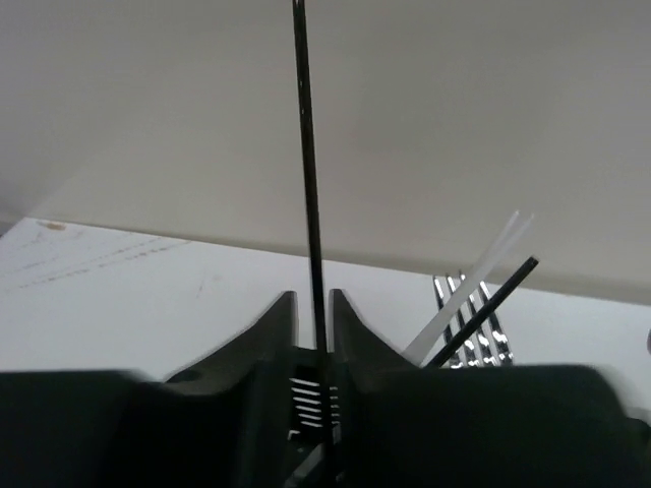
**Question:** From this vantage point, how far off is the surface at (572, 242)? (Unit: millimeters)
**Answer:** 343

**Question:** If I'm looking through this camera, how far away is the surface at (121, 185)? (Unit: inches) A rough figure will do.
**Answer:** 17

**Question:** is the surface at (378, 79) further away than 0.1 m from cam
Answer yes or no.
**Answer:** yes

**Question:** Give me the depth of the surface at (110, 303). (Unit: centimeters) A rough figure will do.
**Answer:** 41

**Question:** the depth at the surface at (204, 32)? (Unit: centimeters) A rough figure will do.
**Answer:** 28

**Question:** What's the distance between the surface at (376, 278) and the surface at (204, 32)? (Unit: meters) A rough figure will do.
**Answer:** 0.26

